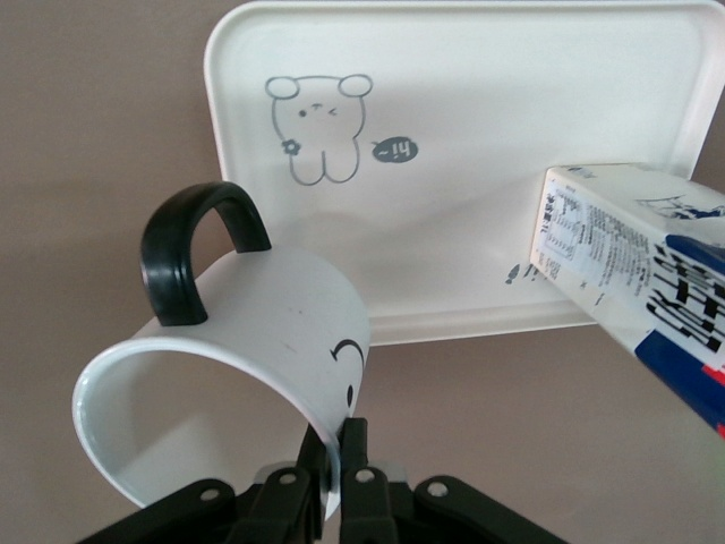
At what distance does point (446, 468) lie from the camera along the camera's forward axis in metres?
0.419

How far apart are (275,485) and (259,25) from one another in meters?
0.217

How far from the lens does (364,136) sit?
259mm

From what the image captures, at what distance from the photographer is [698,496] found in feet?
1.663

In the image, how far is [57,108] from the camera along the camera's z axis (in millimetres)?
233

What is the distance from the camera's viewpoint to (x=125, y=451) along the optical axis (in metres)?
0.159

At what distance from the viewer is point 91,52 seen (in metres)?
0.223

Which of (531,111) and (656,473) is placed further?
(656,473)

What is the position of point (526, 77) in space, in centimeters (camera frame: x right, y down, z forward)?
(9.4, -11.7, 25.5)

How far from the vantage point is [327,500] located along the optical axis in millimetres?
140

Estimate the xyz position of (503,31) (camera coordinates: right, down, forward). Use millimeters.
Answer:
(76, -136, 241)

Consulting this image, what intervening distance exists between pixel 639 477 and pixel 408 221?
41.4 centimetres

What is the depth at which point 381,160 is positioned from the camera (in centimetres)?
26.8

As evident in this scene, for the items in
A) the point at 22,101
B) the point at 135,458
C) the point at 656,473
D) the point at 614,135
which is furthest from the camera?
the point at 656,473

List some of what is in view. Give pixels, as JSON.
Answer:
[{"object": "cup", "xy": [227, 363]}]

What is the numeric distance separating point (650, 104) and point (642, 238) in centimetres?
11.7

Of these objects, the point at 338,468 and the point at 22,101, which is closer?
the point at 338,468

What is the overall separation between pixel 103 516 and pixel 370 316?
31.1cm
